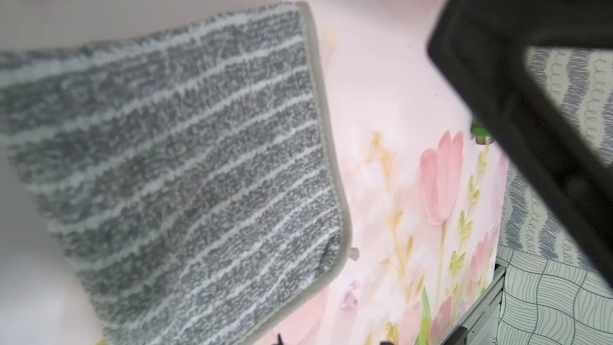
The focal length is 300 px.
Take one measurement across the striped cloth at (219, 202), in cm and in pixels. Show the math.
Physical span ≈ 13.4 cm
Endpoints: (51, 234), (338, 180)
Apparent span = √((338 − 51)² + (234 − 180)²) = 292 px
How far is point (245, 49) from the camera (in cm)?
12.8
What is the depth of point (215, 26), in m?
0.118
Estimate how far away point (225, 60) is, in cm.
12.0
